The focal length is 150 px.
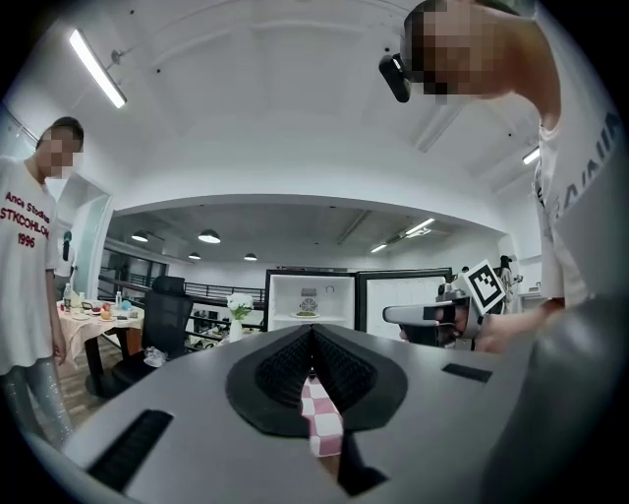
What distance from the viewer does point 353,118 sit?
6.470 ft

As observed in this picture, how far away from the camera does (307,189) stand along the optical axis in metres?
1.645

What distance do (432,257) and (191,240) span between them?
9107mm

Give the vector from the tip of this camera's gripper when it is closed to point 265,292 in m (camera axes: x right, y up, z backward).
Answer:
(-0.205, -0.121, -0.501)

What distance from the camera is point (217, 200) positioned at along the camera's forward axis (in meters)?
1.663

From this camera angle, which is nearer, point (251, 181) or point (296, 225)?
point (251, 181)

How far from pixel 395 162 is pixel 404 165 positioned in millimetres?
166

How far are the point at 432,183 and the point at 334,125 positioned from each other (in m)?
1.857

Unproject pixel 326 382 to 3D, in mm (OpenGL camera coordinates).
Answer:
(10, -91, -84)

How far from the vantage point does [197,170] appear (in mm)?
1648

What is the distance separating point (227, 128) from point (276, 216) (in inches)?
90.26

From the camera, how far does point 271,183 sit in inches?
64.40

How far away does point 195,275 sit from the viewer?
550.7 cm

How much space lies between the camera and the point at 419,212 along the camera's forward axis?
181.2cm

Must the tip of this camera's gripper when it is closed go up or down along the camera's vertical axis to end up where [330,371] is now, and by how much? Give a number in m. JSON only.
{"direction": "down", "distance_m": 0.024}

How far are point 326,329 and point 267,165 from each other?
2.058 metres

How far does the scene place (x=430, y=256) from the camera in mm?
4500

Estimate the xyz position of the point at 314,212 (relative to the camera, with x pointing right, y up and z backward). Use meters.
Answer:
(0.056, 1.012, -3.639)

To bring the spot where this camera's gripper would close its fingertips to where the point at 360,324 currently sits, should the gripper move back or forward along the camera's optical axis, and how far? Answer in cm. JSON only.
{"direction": "forward", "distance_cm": 45.6}

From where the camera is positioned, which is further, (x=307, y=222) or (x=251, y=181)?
(x=307, y=222)

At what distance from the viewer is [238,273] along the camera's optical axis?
5894 millimetres

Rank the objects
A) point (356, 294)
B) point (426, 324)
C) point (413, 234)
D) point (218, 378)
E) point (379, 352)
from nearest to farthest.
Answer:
point (218, 378)
point (379, 352)
point (426, 324)
point (356, 294)
point (413, 234)

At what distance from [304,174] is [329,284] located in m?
1.438

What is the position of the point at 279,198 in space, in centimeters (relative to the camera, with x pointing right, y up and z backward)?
(-38.3, 64.6, -168.9)

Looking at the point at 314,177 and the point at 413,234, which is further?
the point at 413,234

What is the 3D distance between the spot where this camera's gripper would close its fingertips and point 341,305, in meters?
0.719

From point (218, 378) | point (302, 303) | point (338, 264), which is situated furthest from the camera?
point (338, 264)
